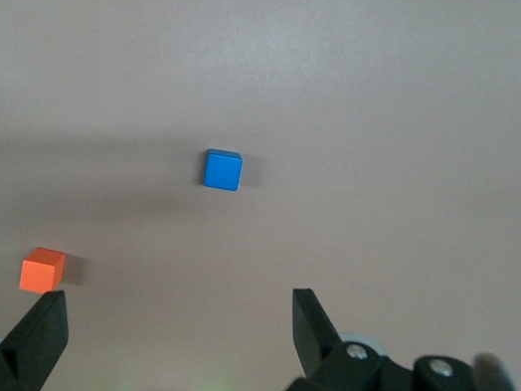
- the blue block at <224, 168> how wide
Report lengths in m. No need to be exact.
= 0.05
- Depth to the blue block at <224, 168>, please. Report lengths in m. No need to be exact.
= 0.56
